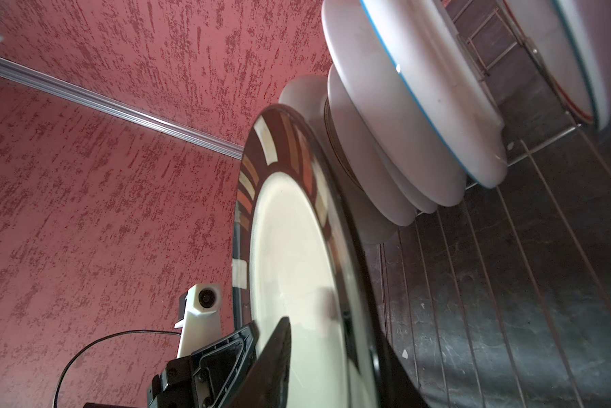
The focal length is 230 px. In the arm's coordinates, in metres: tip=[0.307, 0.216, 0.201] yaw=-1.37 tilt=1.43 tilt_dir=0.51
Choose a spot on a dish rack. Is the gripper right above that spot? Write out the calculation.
Dish rack: pixel (514, 282)
Going straight down, the gripper lands at: (570, 365)
Offset right in the image ≈ -0.004 m
Offset up in the image ≈ 0.055 m
Image right, in the arm's axes = (cos(yaw), sin(yaw)) = (cos(-1.37), sin(-1.37)) = (0.199, -0.980)
Image up, in the arm's axes = (-sin(yaw), cos(yaw)) = (0.980, 0.199)
Move = offset right × image right + offset up × image up = -0.004 × (0.199, -0.980) + 0.055 × (0.980, 0.199) = (0.053, 0.015) m
Target = tip + move = (0.307, 0.216) + (0.053, 0.015) = (0.360, 0.231) m
Length of the move = √(0.053² + 0.015²) = 0.055 m
Lined up (within 0.02 m)? 0.055 ≥ 0.02, so no
